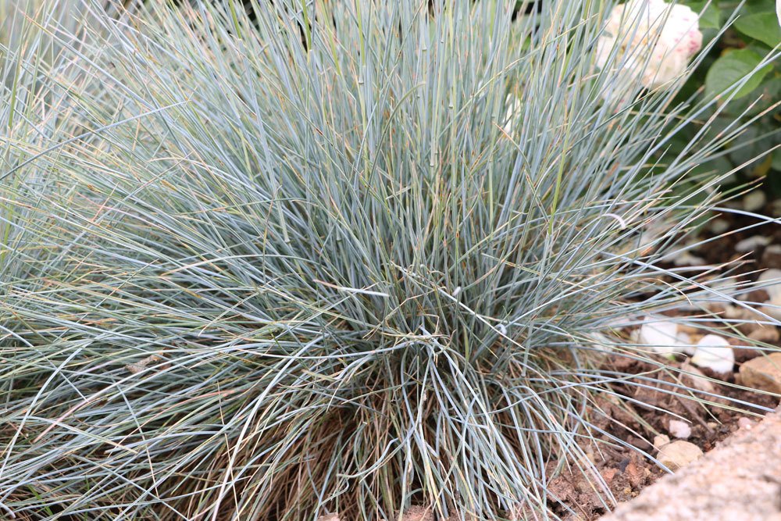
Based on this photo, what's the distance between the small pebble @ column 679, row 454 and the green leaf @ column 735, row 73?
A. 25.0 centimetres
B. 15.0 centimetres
A.
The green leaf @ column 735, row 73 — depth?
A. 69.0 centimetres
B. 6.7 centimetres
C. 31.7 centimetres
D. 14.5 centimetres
A.
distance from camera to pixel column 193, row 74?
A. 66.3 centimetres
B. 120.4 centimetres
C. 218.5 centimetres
A.
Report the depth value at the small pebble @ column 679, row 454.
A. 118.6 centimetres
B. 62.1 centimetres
B.
